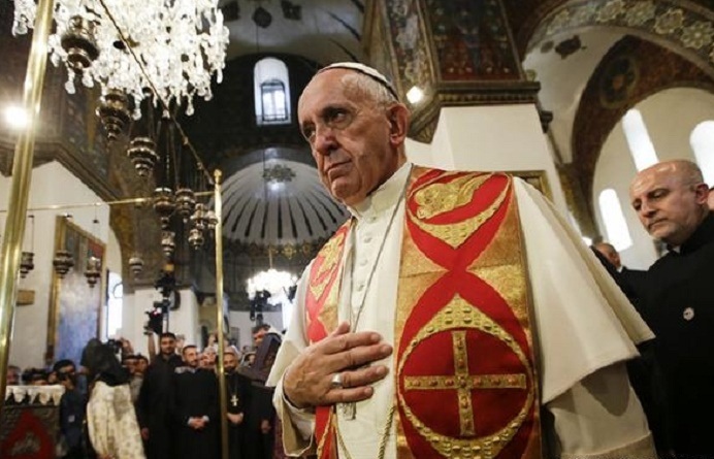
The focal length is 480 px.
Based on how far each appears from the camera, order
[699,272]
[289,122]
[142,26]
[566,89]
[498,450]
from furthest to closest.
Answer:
[289,122] → [566,89] → [142,26] → [699,272] → [498,450]

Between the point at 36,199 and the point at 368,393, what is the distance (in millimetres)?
7756

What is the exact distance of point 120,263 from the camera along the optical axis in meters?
13.0

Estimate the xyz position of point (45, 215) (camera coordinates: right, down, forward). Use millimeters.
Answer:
(-4727, -220, 7277)

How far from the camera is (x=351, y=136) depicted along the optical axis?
1407 millimetres

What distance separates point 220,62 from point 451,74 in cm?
300

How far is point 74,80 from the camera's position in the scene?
8258 mm

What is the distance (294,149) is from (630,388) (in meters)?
14.8

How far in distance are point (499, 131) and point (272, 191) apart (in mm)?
14673

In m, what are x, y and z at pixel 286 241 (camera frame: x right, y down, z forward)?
(-3.05, 0.53, 20.66)

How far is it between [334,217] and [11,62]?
13.8m

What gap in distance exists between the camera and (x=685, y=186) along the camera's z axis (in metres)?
2.46

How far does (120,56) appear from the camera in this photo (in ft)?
16.6

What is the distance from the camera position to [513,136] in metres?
6.05

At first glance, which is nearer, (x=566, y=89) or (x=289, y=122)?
(x=566, y=89)

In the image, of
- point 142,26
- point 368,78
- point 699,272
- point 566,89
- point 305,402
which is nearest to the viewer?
point 305,402

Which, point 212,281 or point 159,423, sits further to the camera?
point 212,281

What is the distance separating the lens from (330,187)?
148 centimetres

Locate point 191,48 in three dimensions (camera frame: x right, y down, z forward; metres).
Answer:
(-1.86, -2.03, 5.38)

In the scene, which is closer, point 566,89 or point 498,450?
point 498,450

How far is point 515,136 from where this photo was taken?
6043mm

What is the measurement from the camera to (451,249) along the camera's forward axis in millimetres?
1264

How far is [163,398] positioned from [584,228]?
433 inches
